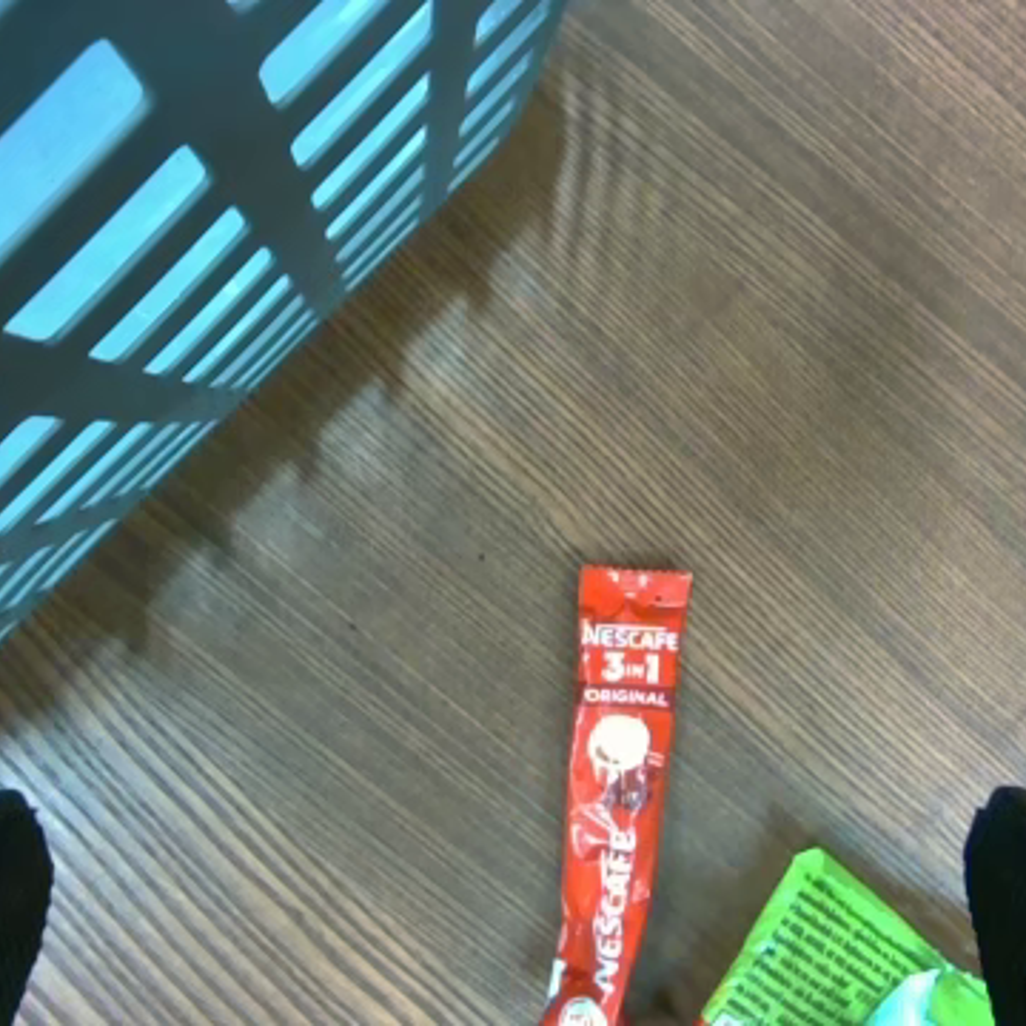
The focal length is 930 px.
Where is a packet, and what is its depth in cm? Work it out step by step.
Pixel: (634, 599)
Endpoints: (567, 793), (663, 805)
Apparent span = sqrt((663 - 567)^2 + (805 - 793)^2) = 97 px
Real span ≈ 3.0 cm
Distance from the camera = focal length * real span / apparent span = 930 * 3.0 / 97 = 28.8 cm
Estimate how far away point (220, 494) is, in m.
0.287
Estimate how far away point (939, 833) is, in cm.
29.8
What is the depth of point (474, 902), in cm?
29.1
